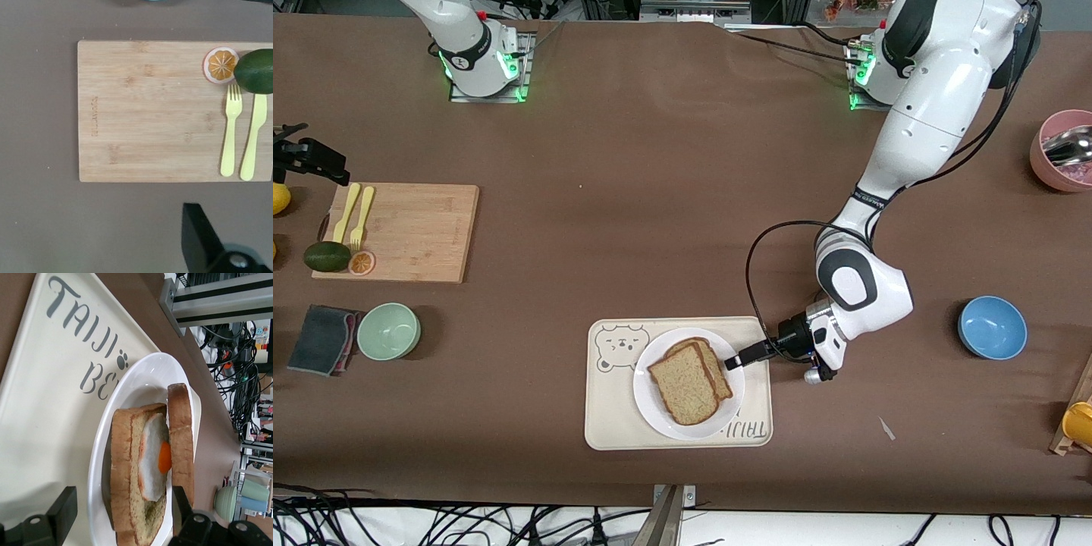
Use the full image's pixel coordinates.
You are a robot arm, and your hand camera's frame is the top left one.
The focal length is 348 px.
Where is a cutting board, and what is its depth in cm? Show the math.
Pixel: (159, 112)
Edges: (183, 42), (183, 181)
Apparent span = 181 − 42 = 139 px
Real span ≈ 23.7 cm
Depth = focal length × real span / apparent span = 348 × 23.7 / 139 = 59.3 cm
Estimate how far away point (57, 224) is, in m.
0.62
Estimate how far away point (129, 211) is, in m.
0.61
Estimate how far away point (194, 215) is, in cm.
13.3
